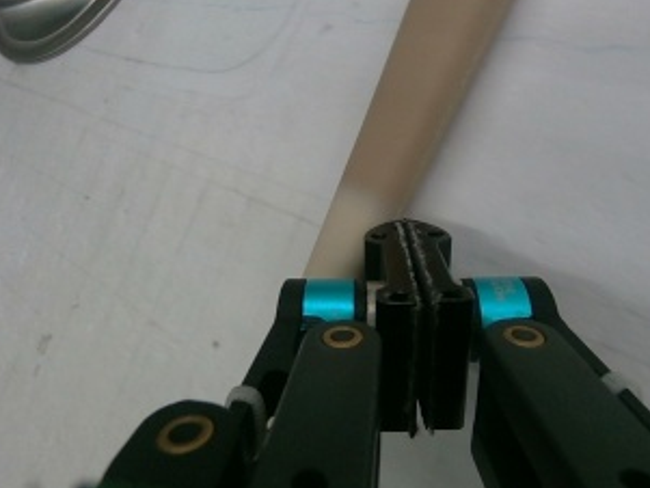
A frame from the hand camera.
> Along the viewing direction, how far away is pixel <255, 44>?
approx. 0.154m
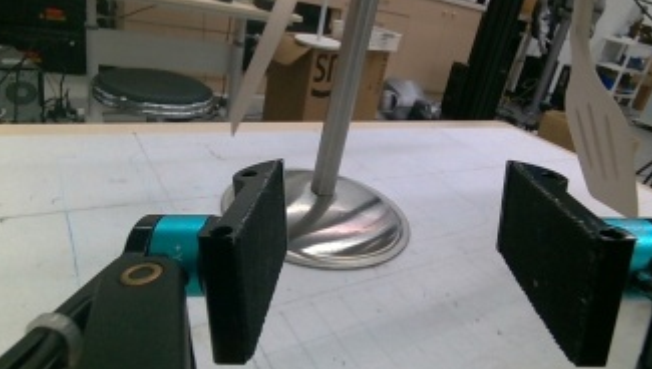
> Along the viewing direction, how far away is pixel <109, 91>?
approx. 1.177m
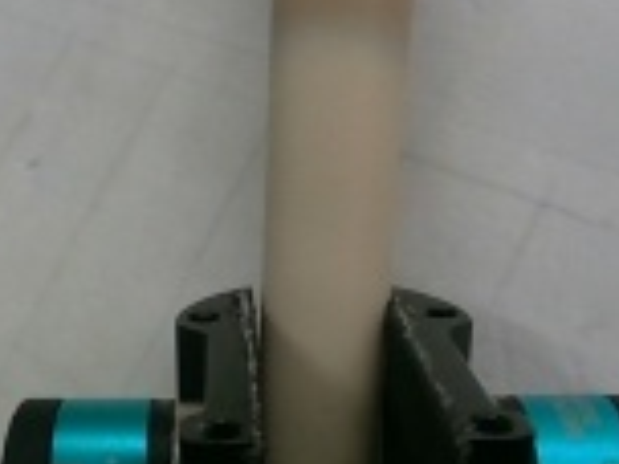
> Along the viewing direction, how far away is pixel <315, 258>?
approx. 0.090m
